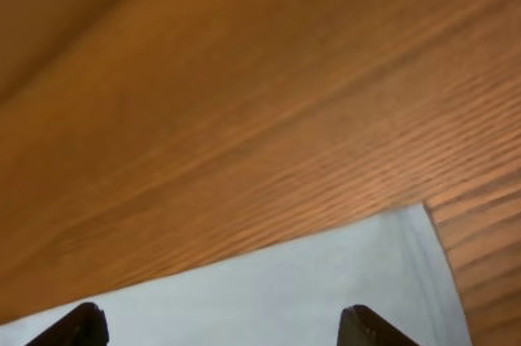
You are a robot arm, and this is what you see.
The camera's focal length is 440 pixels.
| the cloth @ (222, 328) forward distance from tips along the gripper's axis | 5.3 inches |
